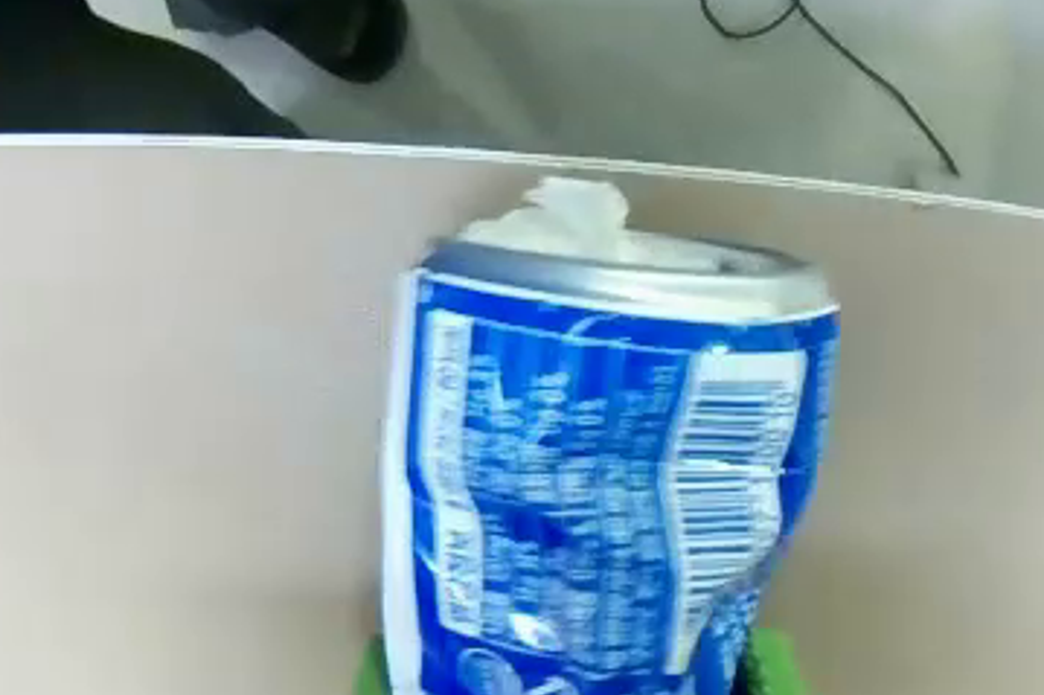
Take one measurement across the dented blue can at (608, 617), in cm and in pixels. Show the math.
Physical size ≈ 4.4 cm
Edge pixels: (383, 589), (750, 635)
Size in the image = √((750 - 383)² + (635 - 589)²) = 370 px
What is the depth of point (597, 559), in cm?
11.2
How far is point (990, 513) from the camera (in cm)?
16.1
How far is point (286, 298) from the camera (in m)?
0.153
